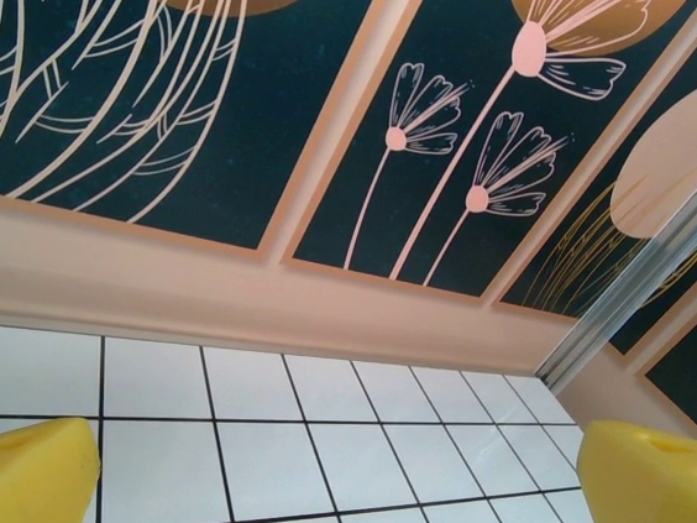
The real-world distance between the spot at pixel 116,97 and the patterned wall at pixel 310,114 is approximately 0.17 meters.
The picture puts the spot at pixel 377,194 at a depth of 0.54 meters.
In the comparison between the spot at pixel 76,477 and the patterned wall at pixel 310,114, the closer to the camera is the spot at pixel 76,477.
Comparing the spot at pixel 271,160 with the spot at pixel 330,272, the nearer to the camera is the spot at pixel 271,160.
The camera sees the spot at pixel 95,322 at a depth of 0.49 meters.
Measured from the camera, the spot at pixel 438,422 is 0.62 meters away.
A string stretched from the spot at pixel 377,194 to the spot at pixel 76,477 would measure 0.47 meters.
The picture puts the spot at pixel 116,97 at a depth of 0.39 meters.
